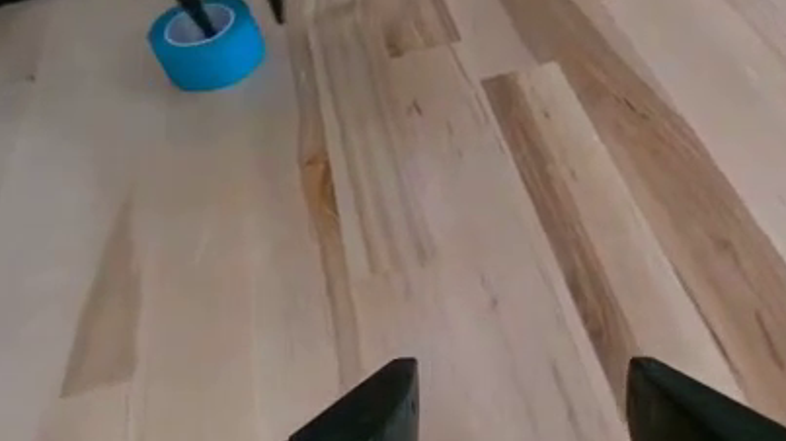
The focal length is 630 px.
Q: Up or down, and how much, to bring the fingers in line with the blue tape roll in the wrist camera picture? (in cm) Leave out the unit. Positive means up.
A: 4.1
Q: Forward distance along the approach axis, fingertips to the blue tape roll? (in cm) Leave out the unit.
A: 28.0
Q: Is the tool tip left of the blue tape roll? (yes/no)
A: no
